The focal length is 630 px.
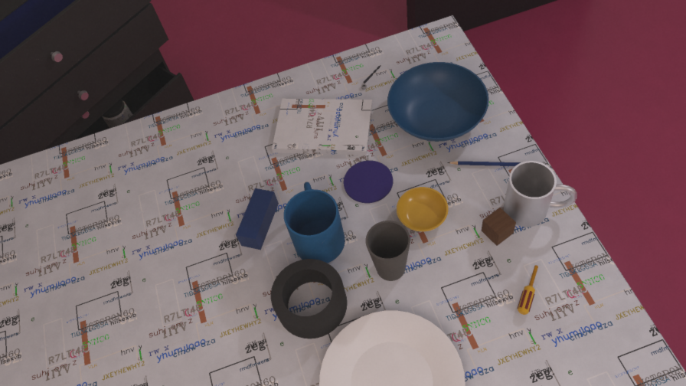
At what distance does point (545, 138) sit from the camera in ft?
6.616

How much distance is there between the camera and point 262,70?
2.316 meters

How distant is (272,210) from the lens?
106.9 cm

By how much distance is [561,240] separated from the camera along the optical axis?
0.994m

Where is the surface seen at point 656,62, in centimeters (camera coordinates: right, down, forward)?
(106.3, -44.3, 212.9)

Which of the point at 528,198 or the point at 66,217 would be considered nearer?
the point at 528,198

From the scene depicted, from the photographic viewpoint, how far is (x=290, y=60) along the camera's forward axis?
2.327m

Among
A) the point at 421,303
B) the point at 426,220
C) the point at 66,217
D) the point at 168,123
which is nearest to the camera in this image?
the point at 421,303

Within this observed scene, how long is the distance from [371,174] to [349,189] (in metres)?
0.049

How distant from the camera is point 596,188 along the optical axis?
74.75 inches

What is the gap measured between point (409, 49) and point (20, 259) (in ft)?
2.680

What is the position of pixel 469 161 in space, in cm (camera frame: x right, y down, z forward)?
(21.9, -5.4, 108.4)

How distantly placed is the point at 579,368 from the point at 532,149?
0.382 metres

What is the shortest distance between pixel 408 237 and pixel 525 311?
8.05 inches

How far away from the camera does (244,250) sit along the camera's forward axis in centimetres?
104.9

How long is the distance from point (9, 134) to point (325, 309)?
3.934 feet

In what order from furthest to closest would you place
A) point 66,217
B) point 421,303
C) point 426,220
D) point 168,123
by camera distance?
point 168,123 > point 66,217 > point 426,220 > point 421,303

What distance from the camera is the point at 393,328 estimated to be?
93.8cm

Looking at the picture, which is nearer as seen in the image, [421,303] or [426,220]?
[421,303]

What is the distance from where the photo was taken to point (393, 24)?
2.364 m

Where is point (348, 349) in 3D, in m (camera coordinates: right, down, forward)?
(0.008, 0.232, 0.929)

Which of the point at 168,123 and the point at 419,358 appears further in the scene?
the point at 168,123

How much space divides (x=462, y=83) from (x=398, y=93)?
4.72 inches
